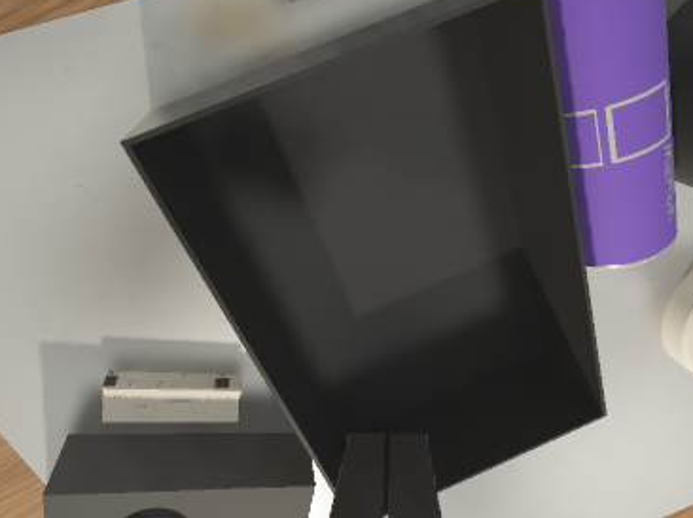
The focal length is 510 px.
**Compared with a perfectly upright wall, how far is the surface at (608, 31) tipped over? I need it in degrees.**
Roughly 72 degrees.

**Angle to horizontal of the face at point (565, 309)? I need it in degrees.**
Roughly 90 degrees.

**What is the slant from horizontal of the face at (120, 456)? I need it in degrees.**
Roughly 90 degrees.

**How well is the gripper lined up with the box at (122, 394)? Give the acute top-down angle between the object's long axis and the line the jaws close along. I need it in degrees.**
Roughly 12 degrees.

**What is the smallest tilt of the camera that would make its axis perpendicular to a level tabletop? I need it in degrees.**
Roughly 26 degrees.

